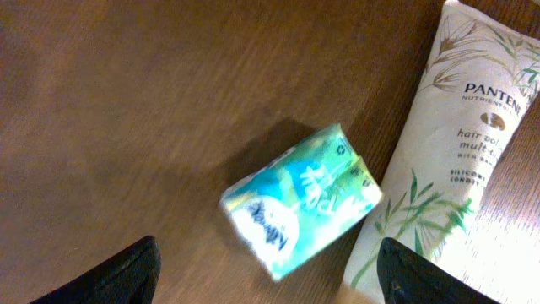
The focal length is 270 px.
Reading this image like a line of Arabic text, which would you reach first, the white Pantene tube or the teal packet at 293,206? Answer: the white Pantene tube
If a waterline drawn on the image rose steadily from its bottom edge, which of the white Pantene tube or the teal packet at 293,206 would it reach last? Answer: the white Pantene tube
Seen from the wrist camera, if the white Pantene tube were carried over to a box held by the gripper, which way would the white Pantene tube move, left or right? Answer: left
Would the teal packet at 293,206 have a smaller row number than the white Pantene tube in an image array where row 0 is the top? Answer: no
